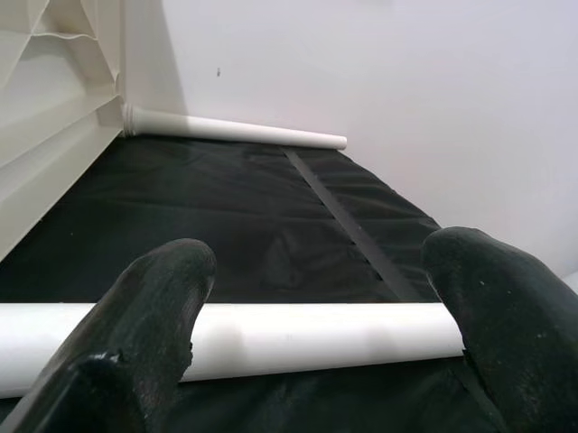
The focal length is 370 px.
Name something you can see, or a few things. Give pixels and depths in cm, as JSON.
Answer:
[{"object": "leg", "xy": [297, 339], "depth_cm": 19.2}]

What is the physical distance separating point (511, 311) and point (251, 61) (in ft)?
2.00

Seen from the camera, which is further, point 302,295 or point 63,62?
point 63,62

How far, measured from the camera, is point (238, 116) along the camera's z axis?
635 millimetres

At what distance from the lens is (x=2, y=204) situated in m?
0.26

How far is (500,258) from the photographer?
0.242ft

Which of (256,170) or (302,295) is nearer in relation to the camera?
(302,295)

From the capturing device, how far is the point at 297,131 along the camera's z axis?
663 mm

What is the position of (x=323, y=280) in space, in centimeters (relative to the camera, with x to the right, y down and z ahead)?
(2.9, 5.3, 28.3)

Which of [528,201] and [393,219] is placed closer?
[393,219]

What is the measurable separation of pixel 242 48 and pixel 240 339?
52.9 cm

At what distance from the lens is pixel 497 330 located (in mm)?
70

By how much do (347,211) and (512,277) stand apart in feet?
1.18

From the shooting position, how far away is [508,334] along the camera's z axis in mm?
67

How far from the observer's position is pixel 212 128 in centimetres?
61.6

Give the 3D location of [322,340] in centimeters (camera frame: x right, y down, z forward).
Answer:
(2.0, 6.9, 19.6)

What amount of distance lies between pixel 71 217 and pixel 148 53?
0.36 m

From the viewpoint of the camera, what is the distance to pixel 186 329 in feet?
0.26
